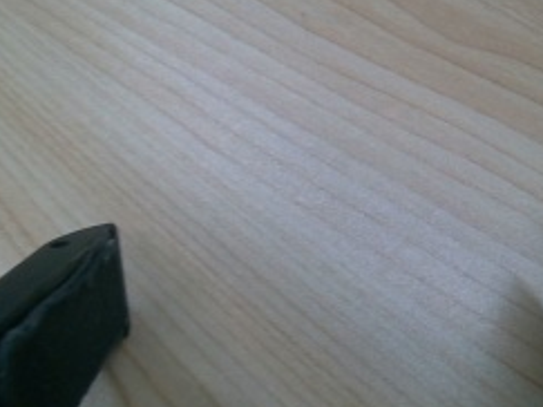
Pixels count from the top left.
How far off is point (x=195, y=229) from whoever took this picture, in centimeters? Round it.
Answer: about 11 cm
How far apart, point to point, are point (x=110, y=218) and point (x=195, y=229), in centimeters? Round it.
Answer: about 2 cm
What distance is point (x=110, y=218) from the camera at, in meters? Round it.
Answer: about 0.11 m
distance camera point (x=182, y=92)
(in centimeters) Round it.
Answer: about 12 cm
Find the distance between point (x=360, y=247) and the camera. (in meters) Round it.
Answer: about 0.11 m
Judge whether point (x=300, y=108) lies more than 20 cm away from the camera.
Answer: no
